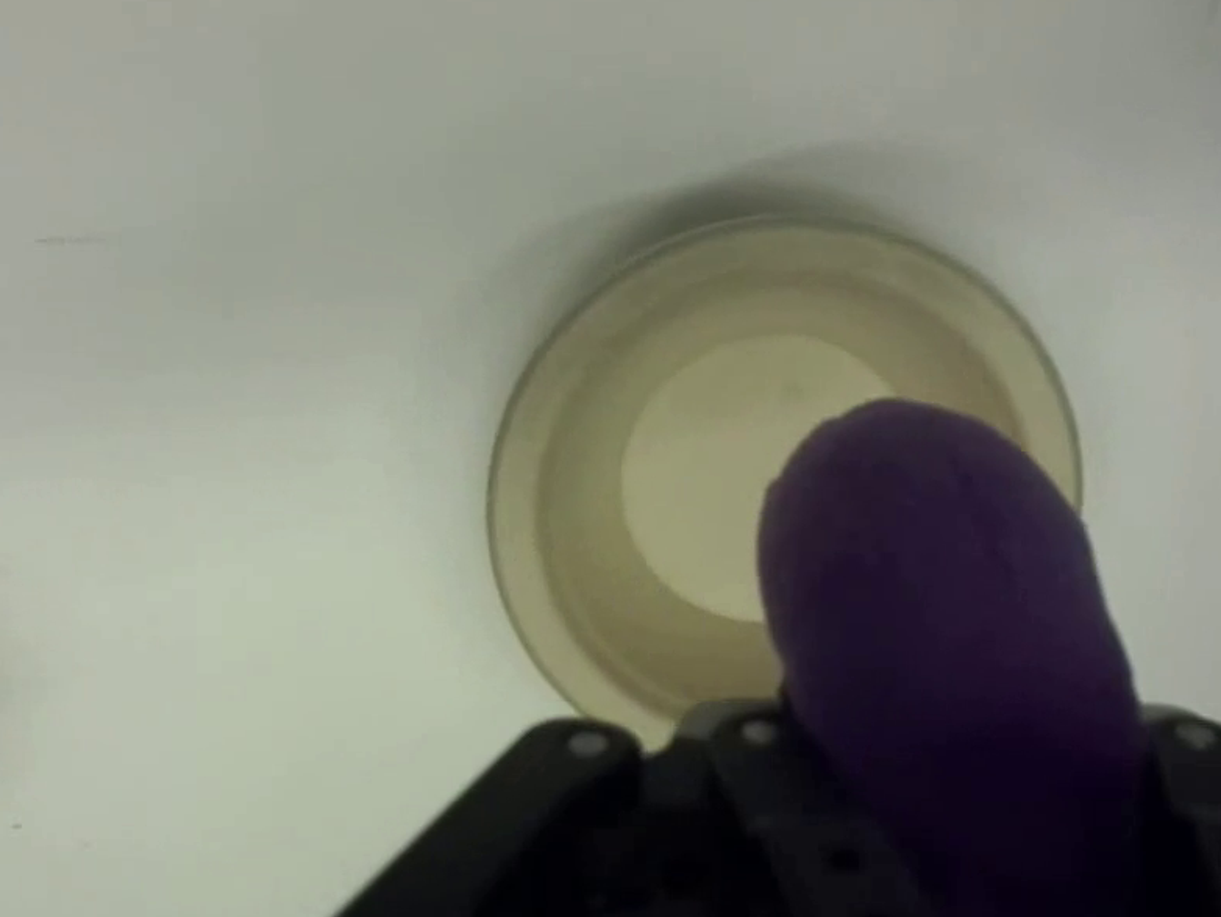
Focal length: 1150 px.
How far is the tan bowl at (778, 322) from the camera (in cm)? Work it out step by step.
Real size ≈ 15.7 cm
Edge pixels: (504, 601), (996, 294)
Size in the image = √((996 - 504)² + (601 - 294)²) = 580 px
Distance = focal length · real size / size in the image = 1150 · 15.7 / 580 = 31.1 cm
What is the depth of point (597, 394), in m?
0.310
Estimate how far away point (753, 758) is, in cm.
12.2
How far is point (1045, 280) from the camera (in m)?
0.321
